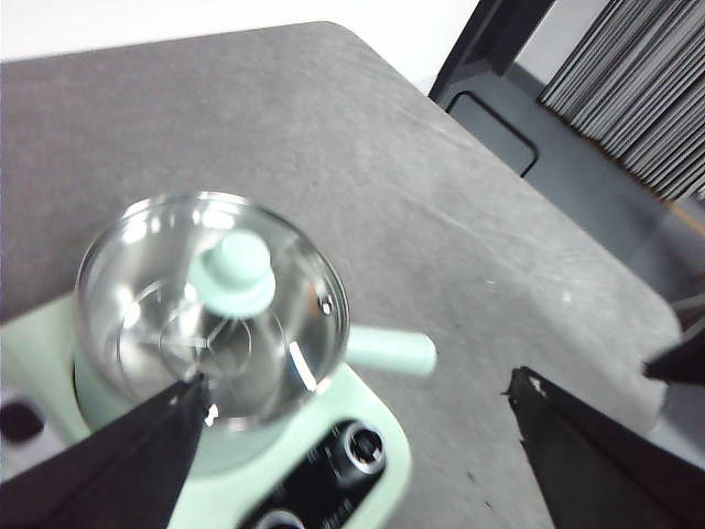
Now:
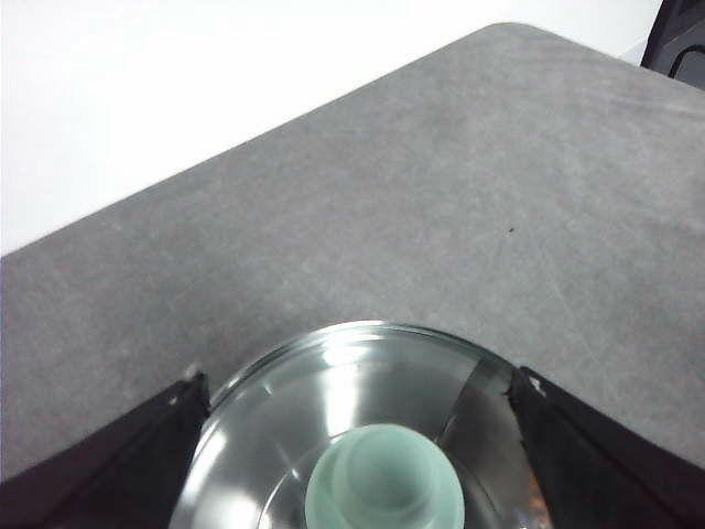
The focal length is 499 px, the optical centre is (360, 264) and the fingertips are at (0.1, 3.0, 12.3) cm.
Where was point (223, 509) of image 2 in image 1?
[119, 290]
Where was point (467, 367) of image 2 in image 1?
[291, 240]
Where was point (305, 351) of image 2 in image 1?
[189, 205]
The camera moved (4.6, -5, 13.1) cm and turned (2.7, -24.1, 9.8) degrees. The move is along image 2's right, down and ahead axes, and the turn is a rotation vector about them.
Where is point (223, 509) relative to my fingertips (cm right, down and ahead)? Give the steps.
Match in image 1: (119, 290)
Lens distortion: small
With the camera's turn undone = (119, 290) rotated by (-2.7, 24.1, -9.8) degrees = (353, 330)
Shift in y = 330 − 509 = -179 px
Pixels from centre = 330 − 264 = 66 px
Depth = (focal length × move down − pixels from centre × move ahead) ÷ shift = (499 × (-5) − 66 × 13.1) ÷ (-179) = (-2495 − 864.6) ÷ (-179) = -3359.6 ÷ (-179) = 18.8 cm
Right of the camera = (x − centre x) × depth ÷ focal length = (223 − 360) × 18.8 ÷ 499 = -5.2 cm
Down from the camera = (y − centre y) × depth ÷ focal length = (509 − 264) × 18.8 ÷ 499 = 9.2 cm
Offset = (right, down, depth) − fingertips = (-5.2, 9.2, 18.8) − (0.1, 3.0, 12.3) = (-5.3, 6.2, 6.5) cm
Between the fingers? no
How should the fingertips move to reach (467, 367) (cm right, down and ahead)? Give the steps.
Match in image 1: (291, 240)
Lens distortion: small
With the camera's turn undone = (291, 240) rotated by (-2.7, 24.1, -9.8) degrees = (503, 257)
Shift in y = 257 − 367 = -110 px
Pixels from centre = 257 − 264 = -7 px
Depth = (focal length × move down − pixels from centre × move ahead) ÷ shift = (499 × (-5) − (-7) × 13.1) ÷ (-110) = (-2495 − (-91.7)) ÷ (-110) = -2403.3 ÷ (-110) = 21.8 cm
Right of the camera = (x − centre x) × depth ÷ focal length = (467 − 360) × 21.8 ÷ 499 = 4.7 cm
Down from the camera = (y − centre y) × depth ÷ focal length = (367 − 264) × 21.8 ÷ 499 = 4.5 cm
Offset = (right, down, depth) − fingertips = (4.7, 4.5, 21.8) − (0.1, 3.0, 12.3) = (4.6, 1.5, 9.5) cm
Between the fingers? no
